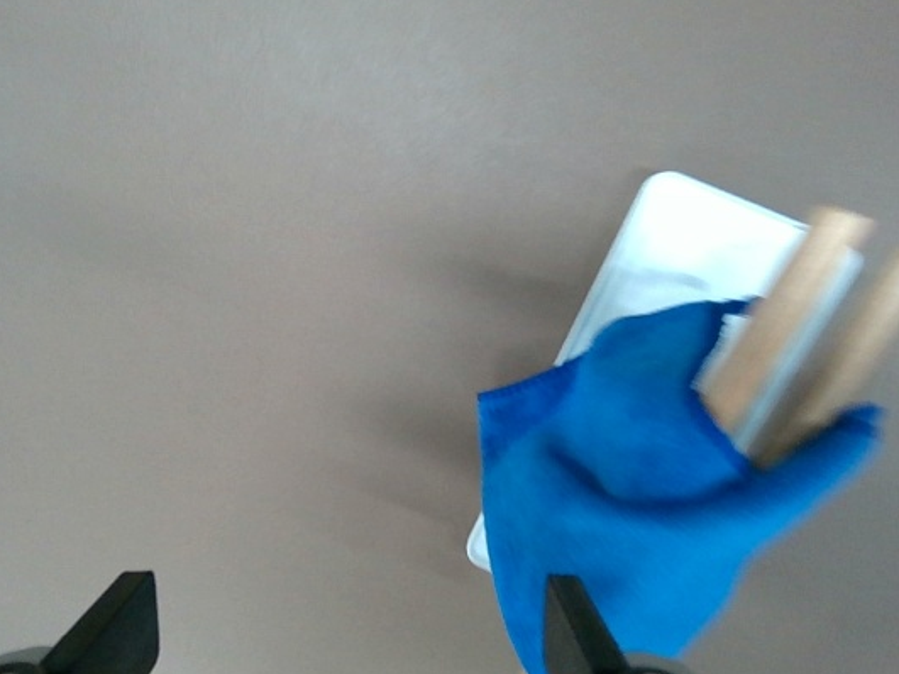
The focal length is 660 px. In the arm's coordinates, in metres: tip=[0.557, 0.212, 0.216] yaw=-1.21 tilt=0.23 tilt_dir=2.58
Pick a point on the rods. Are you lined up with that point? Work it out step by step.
Rods: at (793, 317)
Where the gripper would land: (444, 386)
Gap right in the image ≈ 0.128 m
Gap up in the image ≈ 0.064 m
Image right, in the arm's axes = (cos(yaw), sin(yaw)) = (cos(-1.21), sin(-1.21)) = (0.353, -0.936)
Image up, in the arm's axes = (-sin(yaw), cos(yaw)) = (0.936, 0.353)
Move = gap right * image right + gap up * image up = 0.128 * (0.353, -0.936) + 0.064 * (0.936, 0.353) = (0.105, -0.097) m
Target = tip + move = (0.557, 0.212) + (0.105, -0.097) = (0.662, 0.115) m
Distance to move = sqrt(0.105^2 + (-0.097)^2) = 0.143 m
Lined up (within 0.02 m)? 0.143 >= 0.02, so no
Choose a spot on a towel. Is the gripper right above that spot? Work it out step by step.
Towel: at (632, 512)
Where the gripper would land: (444, 386)
Gap right in the image ≈ 0.083 m
Gap up in the image ≈ -0.009 m
Image right, in the arm's axes = (cos(yaw), sin(yaw)) = (cos(-1.21), sin(-1.21)) = (0.353, -0.936)
Image up, in the arm's axes = (-sin(yaw), cos(yaw)) = (0.936, 0.353)
Move = gap right * image right + gap up * image up = 0.083 * (0.353, -0.936) + (-0.009) * (0.936, 0.353) = (0.021, -0.081) m
Target = tip + move = (0.557, 0.212) + (0.021, -0.081) = (0.578, 0.131) m
Distance to move = sqrt(0.021^2 + (-0.081)^2) = 0.084 m
Lined up (within 0.02 m)? 0.084 >= 0.02, so no
